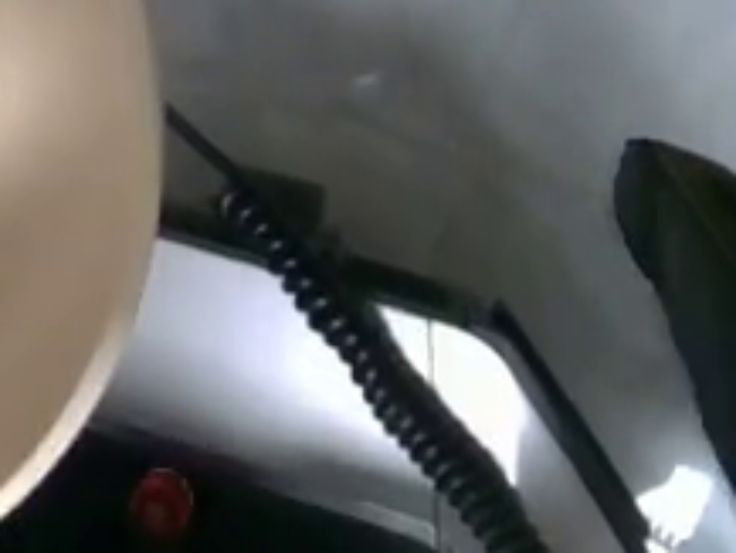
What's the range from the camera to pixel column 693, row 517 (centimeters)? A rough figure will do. 75 cm.
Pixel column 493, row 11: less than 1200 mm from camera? Yep.
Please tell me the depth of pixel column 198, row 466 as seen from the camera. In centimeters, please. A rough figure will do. 53 cm.
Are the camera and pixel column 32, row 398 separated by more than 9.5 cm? Yep.
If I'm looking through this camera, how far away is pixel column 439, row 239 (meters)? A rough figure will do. 0.71 m.
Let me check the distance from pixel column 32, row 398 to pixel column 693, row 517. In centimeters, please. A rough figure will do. 63 cm.
